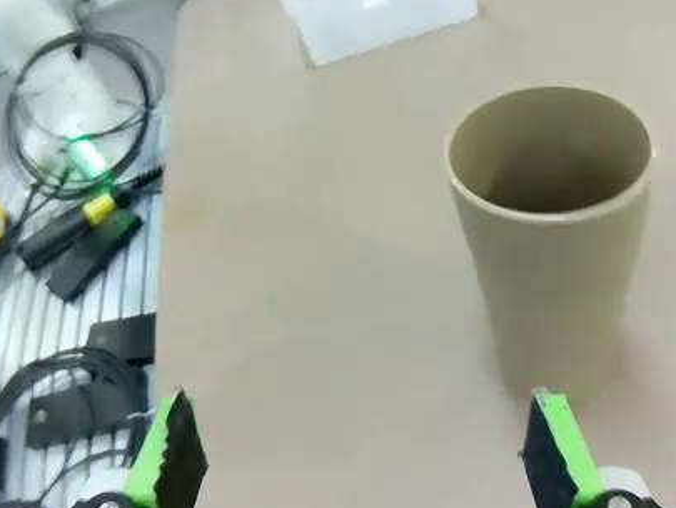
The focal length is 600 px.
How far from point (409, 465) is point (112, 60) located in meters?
3.243

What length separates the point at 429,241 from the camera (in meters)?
0.427

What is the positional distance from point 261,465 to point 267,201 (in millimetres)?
236

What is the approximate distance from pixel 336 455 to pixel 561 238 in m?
0.194

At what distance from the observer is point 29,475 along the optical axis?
1.802 ft

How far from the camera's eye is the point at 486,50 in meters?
0.575

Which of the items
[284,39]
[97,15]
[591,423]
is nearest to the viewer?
[591,423]

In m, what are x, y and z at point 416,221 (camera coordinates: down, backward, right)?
(-0.024, -0.444, 0.058)

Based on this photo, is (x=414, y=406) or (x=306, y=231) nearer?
(x=414, y=406)

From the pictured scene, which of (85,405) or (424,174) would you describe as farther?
(85,405)

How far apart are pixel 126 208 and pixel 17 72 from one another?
252mm

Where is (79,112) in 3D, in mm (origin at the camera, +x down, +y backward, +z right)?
(-203, -816, -379)

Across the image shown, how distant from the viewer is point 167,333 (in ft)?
1.434

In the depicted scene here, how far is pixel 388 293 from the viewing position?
0.407 meters

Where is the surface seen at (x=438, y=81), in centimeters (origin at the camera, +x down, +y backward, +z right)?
(-16.5, -56.1, 9.6)

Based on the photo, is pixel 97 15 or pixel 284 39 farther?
pixel 97 15

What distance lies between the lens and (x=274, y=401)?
37.3 cm

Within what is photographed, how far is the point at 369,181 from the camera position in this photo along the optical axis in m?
0.490

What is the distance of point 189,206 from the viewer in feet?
1.756

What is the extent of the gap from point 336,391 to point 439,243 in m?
0.131

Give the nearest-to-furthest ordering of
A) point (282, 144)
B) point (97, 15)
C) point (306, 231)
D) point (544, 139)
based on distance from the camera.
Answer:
point (544, 139) < point (306, 231) < point (282, 144) < point (97, 15)

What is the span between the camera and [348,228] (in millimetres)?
459

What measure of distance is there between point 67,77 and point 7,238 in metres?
0.246
